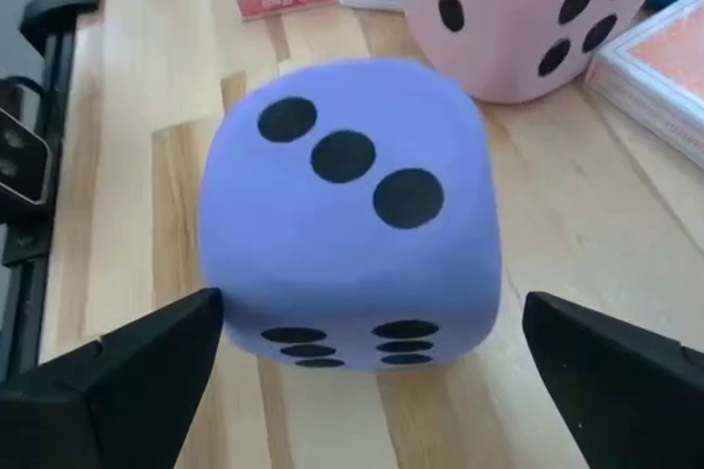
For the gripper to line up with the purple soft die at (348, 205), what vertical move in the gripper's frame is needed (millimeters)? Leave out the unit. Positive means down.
-28
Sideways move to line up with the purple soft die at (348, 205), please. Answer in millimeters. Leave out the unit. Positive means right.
-8
